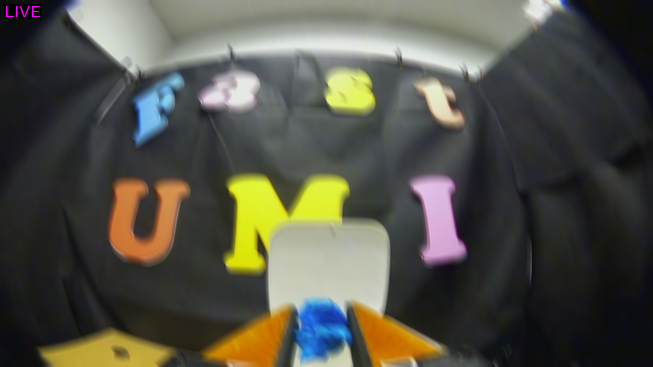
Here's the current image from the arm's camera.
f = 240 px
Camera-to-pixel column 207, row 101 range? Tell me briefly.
It's roughly 687 millimetres from the lens.

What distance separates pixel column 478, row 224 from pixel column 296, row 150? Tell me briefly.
Roughly 626 millimetres in a straight line.

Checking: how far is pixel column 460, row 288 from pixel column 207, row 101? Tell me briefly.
Roughly 1082 millimetres in a straight line.

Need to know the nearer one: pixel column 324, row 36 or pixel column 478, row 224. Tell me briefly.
Pixel column 478, row 224 is closest.

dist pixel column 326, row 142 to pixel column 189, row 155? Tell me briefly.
Estimated: 424 millimetres.

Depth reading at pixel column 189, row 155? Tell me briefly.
Depth: 607 millimetres.

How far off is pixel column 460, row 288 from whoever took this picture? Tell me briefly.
550 millimetres from the camera.

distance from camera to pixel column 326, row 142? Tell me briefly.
Estimated at 712 millimetres.

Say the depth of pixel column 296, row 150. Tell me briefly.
It's about 679 millimetres away.

